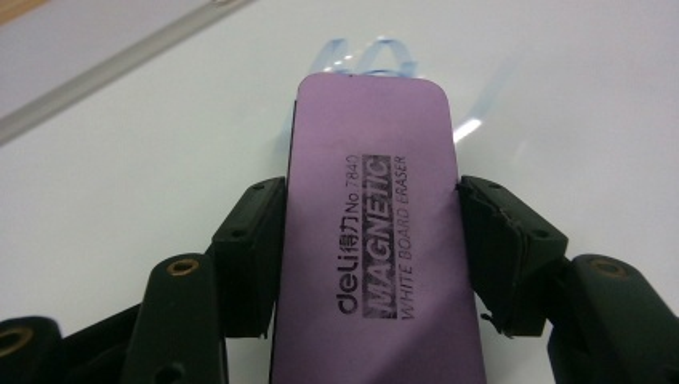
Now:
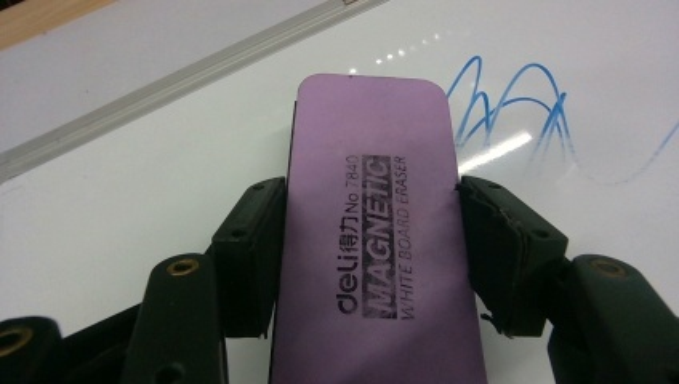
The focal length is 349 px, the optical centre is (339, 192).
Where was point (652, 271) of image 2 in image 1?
hidden
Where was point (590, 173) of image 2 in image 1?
hidden
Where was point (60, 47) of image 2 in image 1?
out of view
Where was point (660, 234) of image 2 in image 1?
[489, 171]
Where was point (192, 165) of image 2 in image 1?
[84, 170]
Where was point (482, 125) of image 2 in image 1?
hidden
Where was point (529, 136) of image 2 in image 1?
hidden
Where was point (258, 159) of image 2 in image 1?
[146, 156]
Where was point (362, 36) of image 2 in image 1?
[240, 32]
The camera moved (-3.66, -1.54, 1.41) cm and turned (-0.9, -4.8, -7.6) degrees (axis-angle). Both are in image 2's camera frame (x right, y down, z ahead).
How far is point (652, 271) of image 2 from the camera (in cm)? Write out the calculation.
Same point in image 1: hidden, so can't triangulate
Depth ≈ 11.0 cm
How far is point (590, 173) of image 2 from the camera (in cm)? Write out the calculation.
Same point in image 1: hidden, so can't triangulate
Depth ≈ 12.6 cm
